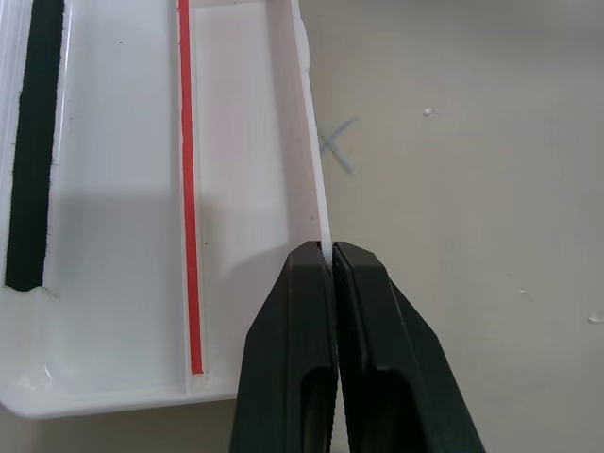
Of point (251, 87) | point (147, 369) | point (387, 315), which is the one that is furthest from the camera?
point (251, 87)

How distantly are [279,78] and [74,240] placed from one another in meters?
0.088

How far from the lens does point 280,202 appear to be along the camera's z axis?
11.9 cm

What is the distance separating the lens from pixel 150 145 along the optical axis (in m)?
0.124

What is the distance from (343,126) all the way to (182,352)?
0.308 feet

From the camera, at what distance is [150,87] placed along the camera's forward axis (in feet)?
0.430

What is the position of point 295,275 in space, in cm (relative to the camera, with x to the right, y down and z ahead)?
(-0.1, 0.9, 7.6)

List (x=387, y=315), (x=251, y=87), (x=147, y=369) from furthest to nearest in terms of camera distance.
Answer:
1. (x=251, y=87)
2. (x=147, y=369)
3. (x=387, y=315)

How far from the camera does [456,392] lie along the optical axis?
2.31 inches

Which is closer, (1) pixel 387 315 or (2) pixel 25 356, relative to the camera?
(1) pixel 387 315

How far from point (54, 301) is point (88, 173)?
41 millimetres

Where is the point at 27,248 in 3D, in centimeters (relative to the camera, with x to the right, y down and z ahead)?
(-8.2, 0.6, 11.2)

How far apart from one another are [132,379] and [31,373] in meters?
0.029

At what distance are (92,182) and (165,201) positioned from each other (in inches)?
0.96

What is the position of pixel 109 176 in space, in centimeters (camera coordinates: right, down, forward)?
(-6.1, -1.7, 12.0)

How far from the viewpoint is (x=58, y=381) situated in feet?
0.340

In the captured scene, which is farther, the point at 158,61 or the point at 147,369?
the point at 158,61

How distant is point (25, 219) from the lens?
0.374ft

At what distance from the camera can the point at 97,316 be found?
4.24 inches

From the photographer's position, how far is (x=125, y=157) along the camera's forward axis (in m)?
0.122

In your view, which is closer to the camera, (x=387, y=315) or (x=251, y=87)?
(x=387, y=315)

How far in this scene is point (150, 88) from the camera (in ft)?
0.430
